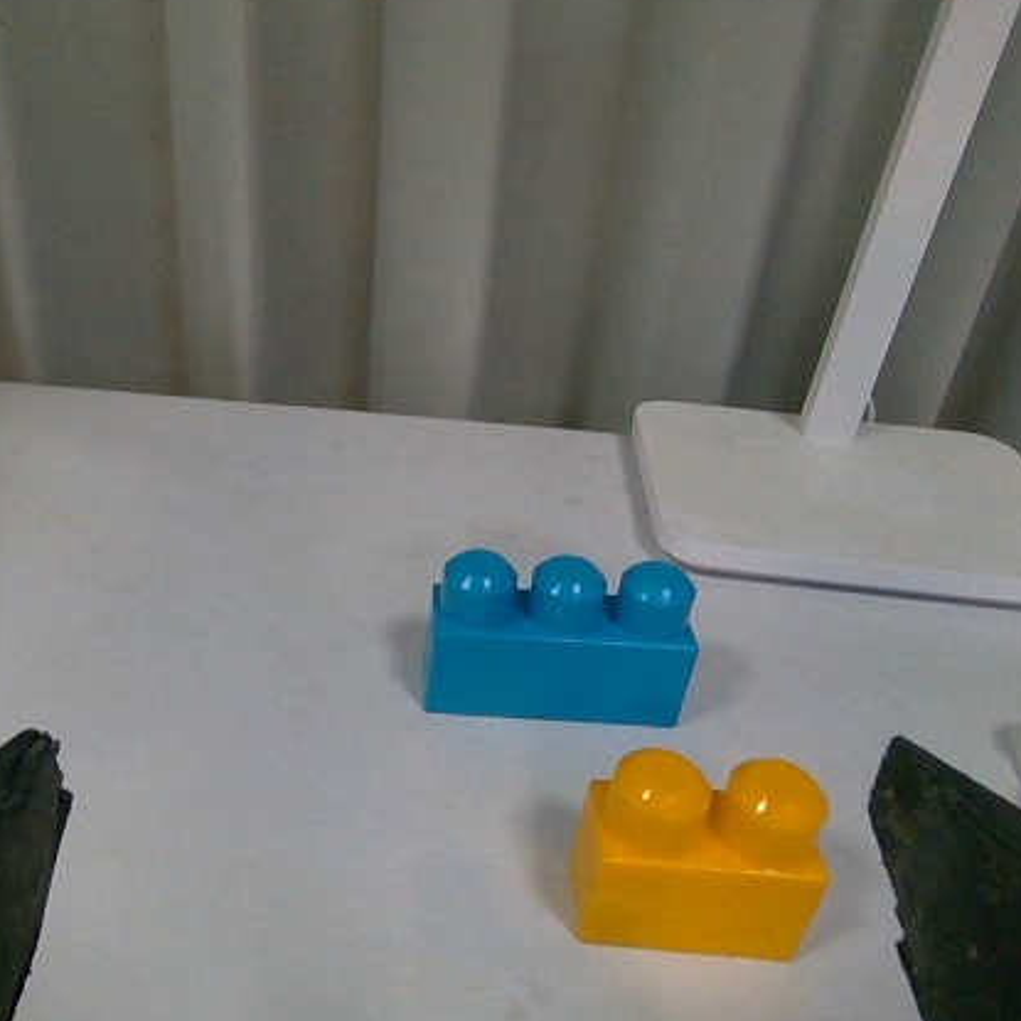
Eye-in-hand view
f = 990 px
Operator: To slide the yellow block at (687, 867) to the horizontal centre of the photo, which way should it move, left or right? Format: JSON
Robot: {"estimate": "left"}
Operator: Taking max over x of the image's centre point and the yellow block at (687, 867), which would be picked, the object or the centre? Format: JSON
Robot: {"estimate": "the object"}
